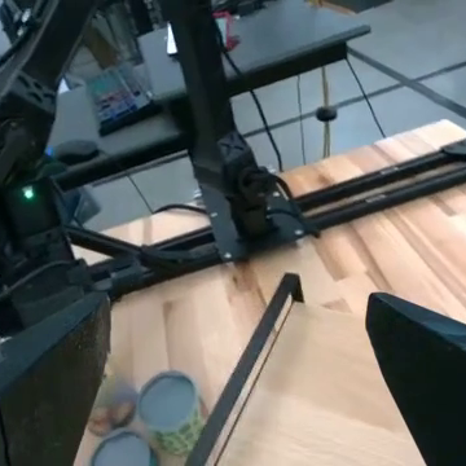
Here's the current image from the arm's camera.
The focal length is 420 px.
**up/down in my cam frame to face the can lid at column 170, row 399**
Down.

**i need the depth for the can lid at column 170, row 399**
16.7 inches.

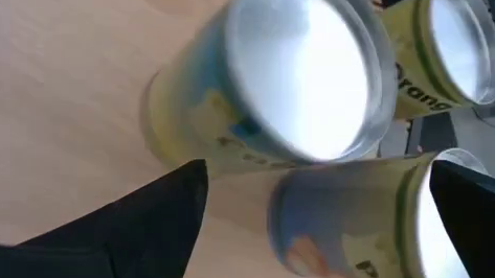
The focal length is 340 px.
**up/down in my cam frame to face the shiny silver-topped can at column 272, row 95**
Up.

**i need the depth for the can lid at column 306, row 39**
4.7 inches.

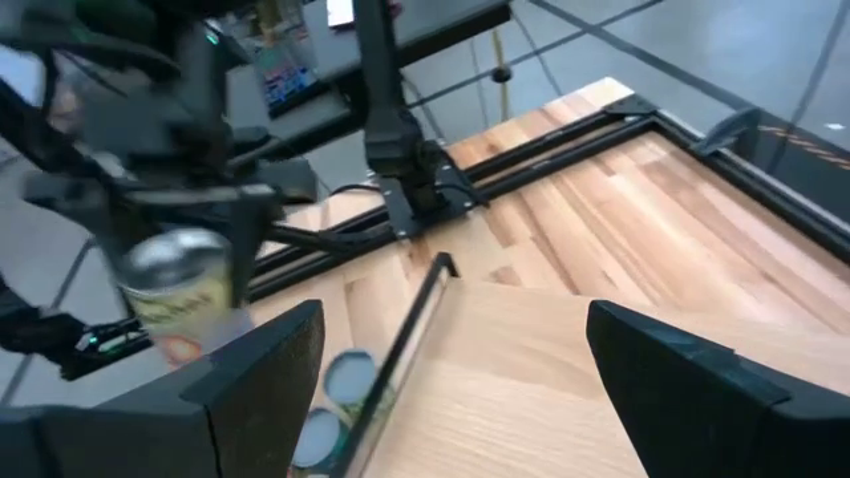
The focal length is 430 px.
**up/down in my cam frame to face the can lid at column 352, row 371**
Down.

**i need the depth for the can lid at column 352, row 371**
18.8 inches.

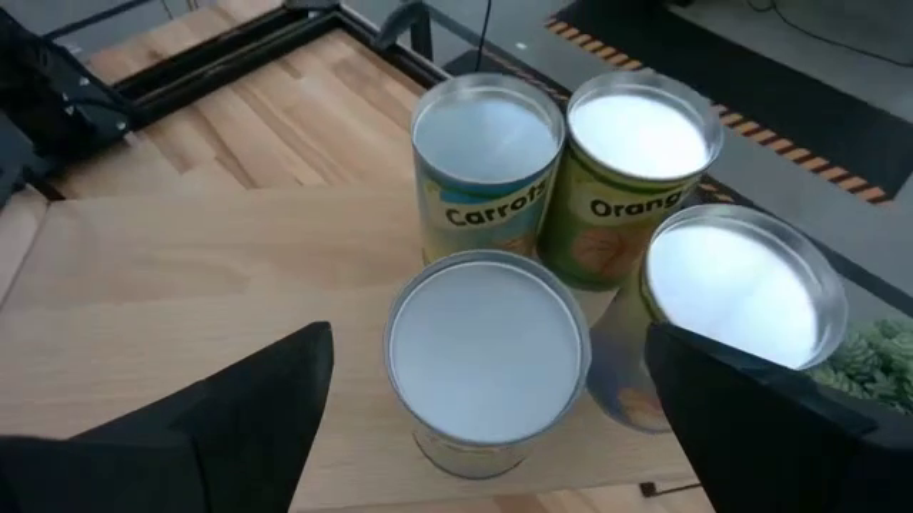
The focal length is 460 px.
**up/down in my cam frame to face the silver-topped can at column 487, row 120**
Up.

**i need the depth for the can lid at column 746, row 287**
6.7 inches.

